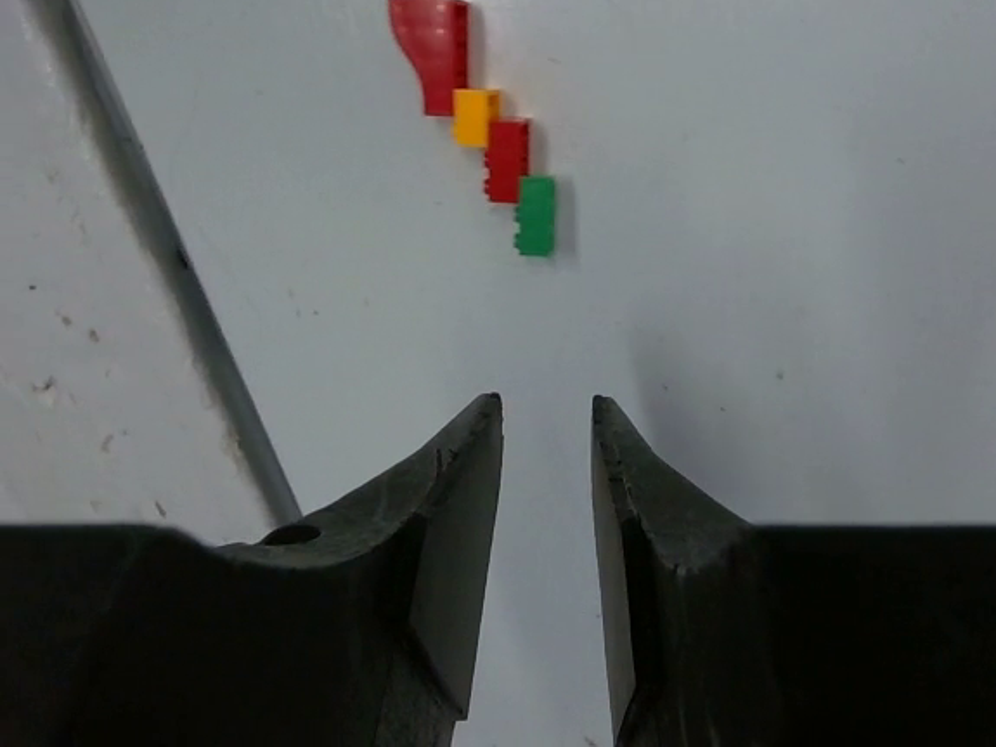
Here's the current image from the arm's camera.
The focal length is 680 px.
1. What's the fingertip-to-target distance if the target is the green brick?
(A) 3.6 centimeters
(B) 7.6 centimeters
(B) 7.6 centimeters
